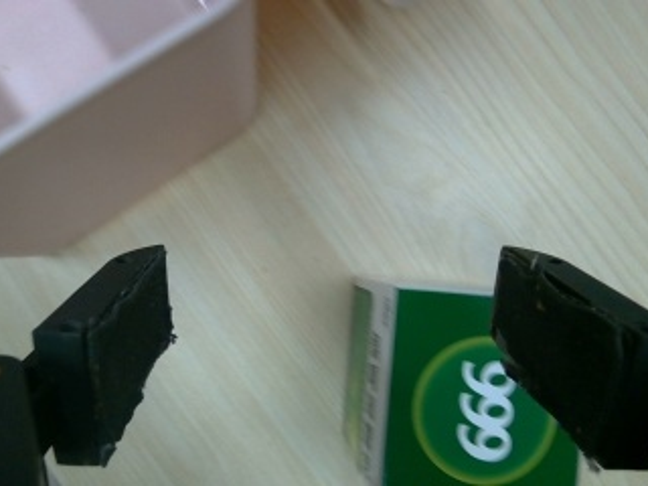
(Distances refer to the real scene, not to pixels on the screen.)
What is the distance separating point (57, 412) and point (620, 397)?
8.2 centimetres

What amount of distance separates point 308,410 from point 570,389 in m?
0.177

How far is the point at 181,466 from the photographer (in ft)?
0.733

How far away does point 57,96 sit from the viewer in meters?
0.221

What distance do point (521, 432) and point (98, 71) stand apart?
0.843 feet

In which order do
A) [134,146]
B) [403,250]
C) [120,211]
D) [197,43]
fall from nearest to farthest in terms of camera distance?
[197,43] < [134,146] < [120,211] < [403,250]

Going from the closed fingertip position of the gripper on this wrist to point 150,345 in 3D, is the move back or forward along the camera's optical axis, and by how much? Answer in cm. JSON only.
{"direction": "back", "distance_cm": 3.1}

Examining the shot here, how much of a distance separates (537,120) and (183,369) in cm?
23.5

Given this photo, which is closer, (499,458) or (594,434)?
(594,434)

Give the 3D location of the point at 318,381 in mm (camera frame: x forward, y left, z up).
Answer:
(233, 3, -73)

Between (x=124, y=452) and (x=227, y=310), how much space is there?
9.1 centimetres

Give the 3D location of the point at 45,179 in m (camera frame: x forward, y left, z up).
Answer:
(0.129, 0.086, 0.020)

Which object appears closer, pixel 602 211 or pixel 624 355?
pixel 624 355

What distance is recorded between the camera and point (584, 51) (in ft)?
0.842

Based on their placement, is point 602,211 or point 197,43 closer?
point 197,43

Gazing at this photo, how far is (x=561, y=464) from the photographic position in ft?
0.554

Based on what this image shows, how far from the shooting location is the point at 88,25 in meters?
0.224

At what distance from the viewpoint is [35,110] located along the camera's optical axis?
22.0 centimetres

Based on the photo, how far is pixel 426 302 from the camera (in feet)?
0.541

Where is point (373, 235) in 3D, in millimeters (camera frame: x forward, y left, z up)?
(239, -26, 4)

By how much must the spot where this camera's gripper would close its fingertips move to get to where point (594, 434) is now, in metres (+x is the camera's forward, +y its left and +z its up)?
(-0.043, -0.040, -0.023)

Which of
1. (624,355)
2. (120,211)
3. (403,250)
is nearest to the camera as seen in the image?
(624,355)

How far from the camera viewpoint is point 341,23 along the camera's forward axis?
0.787 ft

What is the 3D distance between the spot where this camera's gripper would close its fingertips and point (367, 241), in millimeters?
128

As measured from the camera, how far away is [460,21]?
0.248m

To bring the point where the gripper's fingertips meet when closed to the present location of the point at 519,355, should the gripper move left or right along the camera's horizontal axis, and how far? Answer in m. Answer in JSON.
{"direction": "right", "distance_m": 0.037}

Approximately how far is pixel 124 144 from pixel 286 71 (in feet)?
0.389
